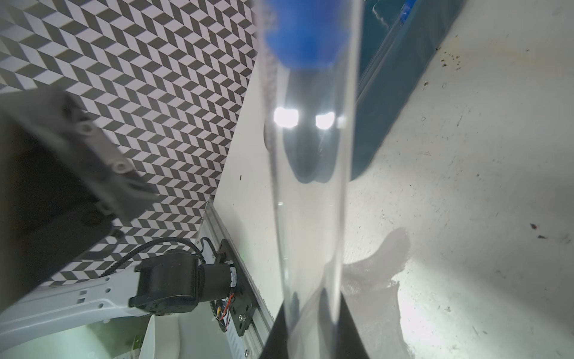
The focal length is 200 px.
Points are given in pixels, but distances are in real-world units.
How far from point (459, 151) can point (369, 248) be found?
0.110 meters

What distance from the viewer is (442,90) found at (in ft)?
0.592

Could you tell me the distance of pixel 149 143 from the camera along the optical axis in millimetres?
486

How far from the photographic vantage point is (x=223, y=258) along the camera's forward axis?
0.400m

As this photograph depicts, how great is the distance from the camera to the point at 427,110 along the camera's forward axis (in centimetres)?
18.6

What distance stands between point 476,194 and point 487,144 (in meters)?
0.036

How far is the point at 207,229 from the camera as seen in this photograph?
0.525 m

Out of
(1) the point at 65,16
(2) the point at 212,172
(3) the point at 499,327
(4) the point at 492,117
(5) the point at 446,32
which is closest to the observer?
(3) the point at 499,327

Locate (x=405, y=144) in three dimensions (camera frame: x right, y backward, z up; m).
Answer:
(0.104, -0.195, 0.038)

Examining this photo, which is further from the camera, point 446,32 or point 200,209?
point 200,209

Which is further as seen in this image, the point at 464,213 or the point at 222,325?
the point at 222,325

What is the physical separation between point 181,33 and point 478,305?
643 mm

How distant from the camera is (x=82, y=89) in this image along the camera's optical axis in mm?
400

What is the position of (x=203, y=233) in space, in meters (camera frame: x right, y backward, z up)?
(-0.260, -0.545, -0.118)

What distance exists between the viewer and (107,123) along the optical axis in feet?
1.422

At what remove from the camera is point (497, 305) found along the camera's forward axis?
0.131 meters

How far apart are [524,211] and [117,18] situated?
2.155 feet

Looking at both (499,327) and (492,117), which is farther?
(492,117)

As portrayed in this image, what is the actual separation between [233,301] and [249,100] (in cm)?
41.8

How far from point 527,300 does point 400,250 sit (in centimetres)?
7.7

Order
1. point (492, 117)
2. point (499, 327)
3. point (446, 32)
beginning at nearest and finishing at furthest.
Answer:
point (499, 327) < point (492, 117) < point (446, 32)

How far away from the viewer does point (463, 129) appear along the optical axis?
0.536 ft

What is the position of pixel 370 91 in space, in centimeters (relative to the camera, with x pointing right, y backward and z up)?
(5.8, -16.2, 7.2)
